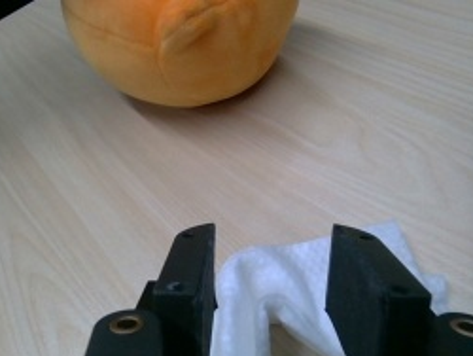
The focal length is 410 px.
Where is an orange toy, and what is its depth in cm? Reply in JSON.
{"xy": [180, 52], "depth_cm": 20.8}
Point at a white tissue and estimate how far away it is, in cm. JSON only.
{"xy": [273, 277], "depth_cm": 16.3}
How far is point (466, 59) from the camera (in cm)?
23.4
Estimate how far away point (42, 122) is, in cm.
31.7
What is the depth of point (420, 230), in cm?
17.7
